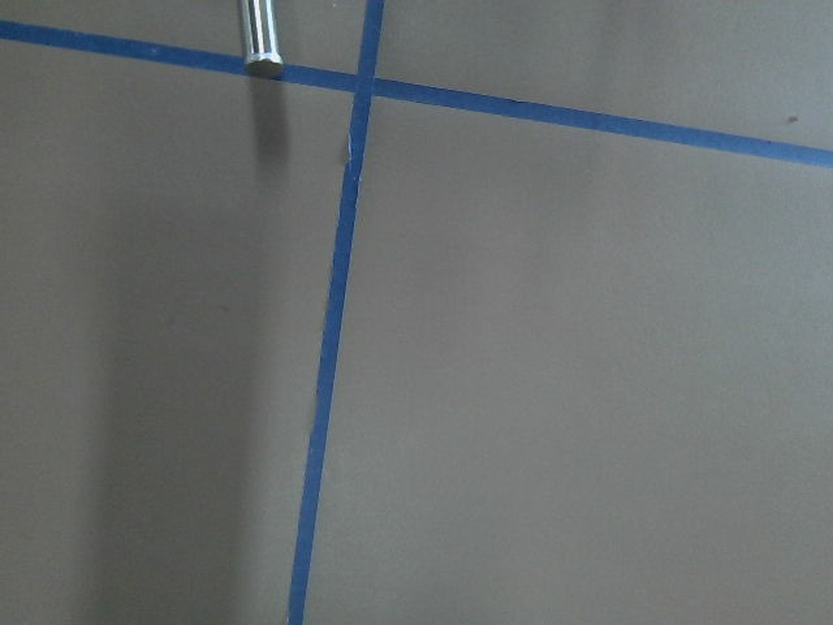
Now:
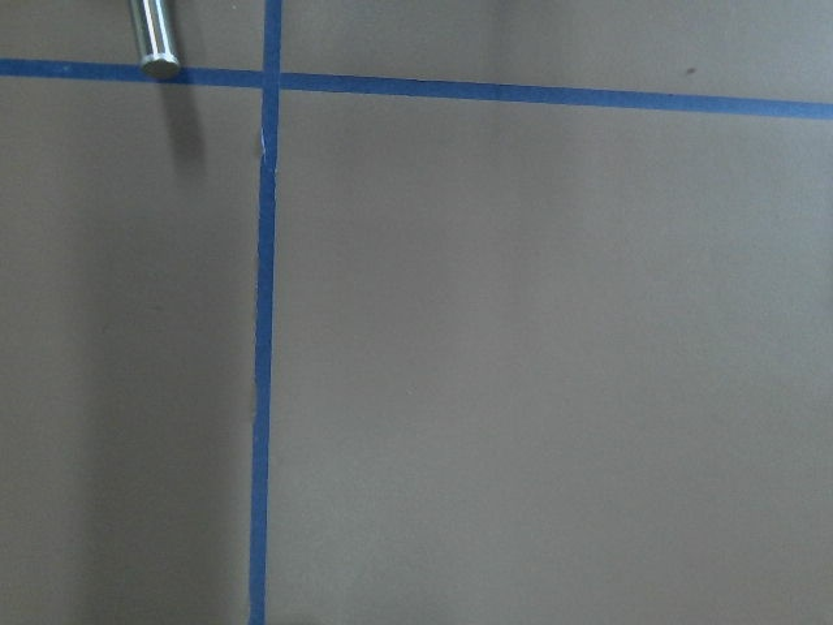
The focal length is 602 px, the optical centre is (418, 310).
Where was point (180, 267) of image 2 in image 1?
[252, 269]
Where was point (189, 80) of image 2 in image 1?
[282, 76]
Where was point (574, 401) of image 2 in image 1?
[634, 444]
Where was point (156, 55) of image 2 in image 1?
[262, 54]
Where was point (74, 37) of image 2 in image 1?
[167, 19]
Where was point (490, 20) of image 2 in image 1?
[594, 45]
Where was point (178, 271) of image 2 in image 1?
[250, 272]
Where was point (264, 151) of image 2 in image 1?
[350, 158]
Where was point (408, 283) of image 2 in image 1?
[481, 307]
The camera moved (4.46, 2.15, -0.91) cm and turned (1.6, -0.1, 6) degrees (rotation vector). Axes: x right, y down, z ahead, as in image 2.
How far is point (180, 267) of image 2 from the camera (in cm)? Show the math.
Match in image 1: (252, 269)
Lens distortion: small
Corrected for the turn = (252, 269) rotated by (-1.6, 0.1, -6) degrees = (251, 303)
Shift in x = 251 − 180 = 71 px
Pixels from centre = 251 − 418 = -167 px
Depth = (focal length × move right − pixels from centre × move ahead) / shift = (602 × 4.46 − (-167) × (-0.91)) / 71 = (2684.92 − 151.97) / 71 = 2532.95 / 71 = 35.7 cm
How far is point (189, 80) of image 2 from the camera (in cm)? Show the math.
Match in image 1: (282, 76)
Lens distortion: small
Corrected for the turn = (282, 76) rotated by (-1.6, 0.1, -6) degrees = (262, 110)
Shift in x = 262 − 189 = 73 px
Pixels from centre = 262 − 418 = -156 px
Depth = (focal length × move right − pixels from centre × move ahead) / shift = (602 × 4.46 − (-156) × (-0.91)) / 73 = (2684.92 − 141.96) / 73 = 2542.96 / 73 = 34.8 cm
